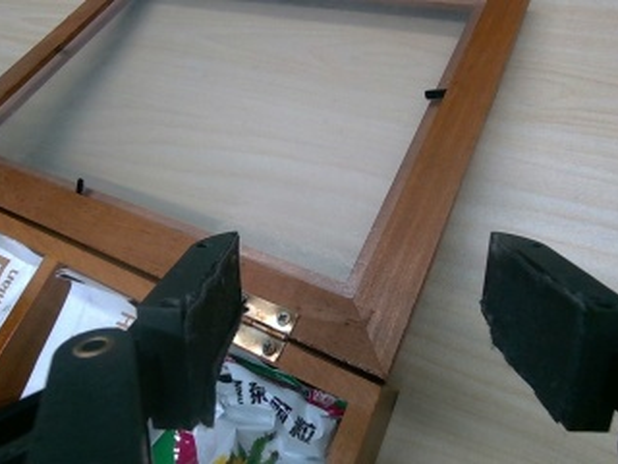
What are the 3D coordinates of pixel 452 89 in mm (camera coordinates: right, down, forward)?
(56, -55, 161)

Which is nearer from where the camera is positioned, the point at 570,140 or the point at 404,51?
the point at 570,140

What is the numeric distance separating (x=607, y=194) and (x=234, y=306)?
0.153 metres

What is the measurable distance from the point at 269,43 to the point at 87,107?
0.402 ft

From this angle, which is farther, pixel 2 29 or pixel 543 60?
pixel 2 29

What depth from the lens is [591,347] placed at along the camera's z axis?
6.3 centimetres

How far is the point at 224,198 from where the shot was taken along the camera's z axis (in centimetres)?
21.2

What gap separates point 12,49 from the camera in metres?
0.317

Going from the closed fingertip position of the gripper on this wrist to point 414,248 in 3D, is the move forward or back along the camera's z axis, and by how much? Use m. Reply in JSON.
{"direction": "forward", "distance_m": 0.018}

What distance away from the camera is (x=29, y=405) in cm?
6.2

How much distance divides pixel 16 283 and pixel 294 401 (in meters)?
0.137

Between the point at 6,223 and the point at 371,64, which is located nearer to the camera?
the point at 6,223

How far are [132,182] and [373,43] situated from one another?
0.493ft

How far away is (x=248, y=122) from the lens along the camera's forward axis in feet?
0.739

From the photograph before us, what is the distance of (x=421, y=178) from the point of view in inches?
5.61

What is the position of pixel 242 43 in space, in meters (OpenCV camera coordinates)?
(-0.039, -0.111, 0.249)

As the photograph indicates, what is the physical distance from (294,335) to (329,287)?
1.8cm

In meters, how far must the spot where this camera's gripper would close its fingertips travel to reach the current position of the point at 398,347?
0.029

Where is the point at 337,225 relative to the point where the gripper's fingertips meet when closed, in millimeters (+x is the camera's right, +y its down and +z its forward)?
(-1, -9, 76)

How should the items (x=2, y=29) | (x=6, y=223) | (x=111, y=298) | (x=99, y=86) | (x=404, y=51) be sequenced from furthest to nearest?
(x=2, y=29), (x=99, y=86), (x=404, y=51), (x=6, y=223), (x=111, y=298)

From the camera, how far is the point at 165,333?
2.63 inches

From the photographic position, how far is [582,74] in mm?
180

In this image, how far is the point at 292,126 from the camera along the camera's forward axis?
8.49 inches

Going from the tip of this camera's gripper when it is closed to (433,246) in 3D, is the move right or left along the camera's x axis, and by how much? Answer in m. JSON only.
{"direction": "right", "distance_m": 0.025}

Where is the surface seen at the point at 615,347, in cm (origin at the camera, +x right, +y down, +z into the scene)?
(4.8, 1.8, 6.3)

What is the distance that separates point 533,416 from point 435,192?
8.5cm

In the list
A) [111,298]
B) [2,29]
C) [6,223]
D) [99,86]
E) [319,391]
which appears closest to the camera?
[319,391]
